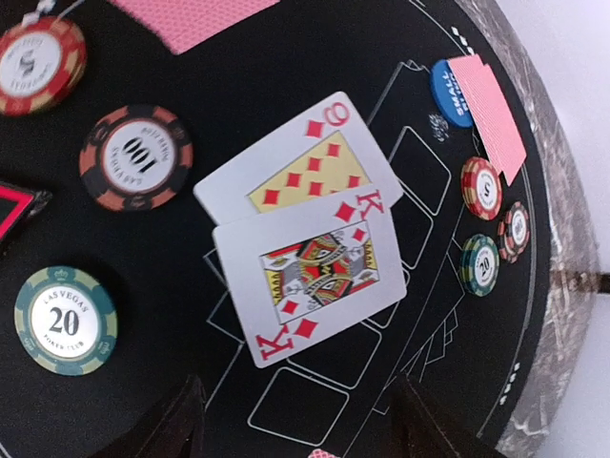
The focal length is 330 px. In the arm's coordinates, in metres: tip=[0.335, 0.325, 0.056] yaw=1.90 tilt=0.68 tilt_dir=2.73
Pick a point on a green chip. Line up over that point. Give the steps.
Green chip: at (67, 324)
Spot straight below the gripper: (251, 356)
Gap right in the image ≈ -0.071 m
Gap up in the image ≈ 0.020 m
Image right, in the arm's axes = (cos(yaw), sin(yaw)) = (cos(1.90), sin(1.90)) = (-0.323, 0.946)
Image up, in the arm's axes = (-sin(yaw), cos(yaw)) = (-0.946, -0.323)
Move = gap right × image right + gap up × image up = -0.071 × (-0.323, 0.946) + 0.020 × (-0.946, -0.323) = (0.004, -0.074) m
Goal = tip + move = (0.335, 0.325) + (0.004, -0.074) = (0.339, 0.251) m
Length of the move = √(0.004² + (-0.074)²) = 0.074 m
Already lined up (within 0.02 m)? 0.074 ≥ 0.02, so no
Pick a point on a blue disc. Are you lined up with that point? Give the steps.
Blue disc: at (448, 94)
Spot straight below the gripper: (251, 356)
Gap right in the image ≈ 0.129 m
Gap up in the image ≈ 0.142 m
Image right, in the arm's axes = (cos(yaw), sin(yaw)) = (cos(1.90), sin(1.90)) = (-0.323, 0.946)
Image up, in the arm's axes = (-sin(yaw), cos(yaw)) = (-0.946, -0.323)
Move = gap right × image right + gap up × image up = 0.129 × (-0.323, 0.946) + 0.142 × (-0.946, -0.323) = (-0.176, 0.076) m
Goal = tip + move = (0.335, 0.325) + (-0.176, 0.076) = (0.159, 0.401) m
Length of the move = √((-0.176)² + 0.076²) = 0.192 m
Lined up (within 0.02 m)? 0.192 ≥ 0.02, so no
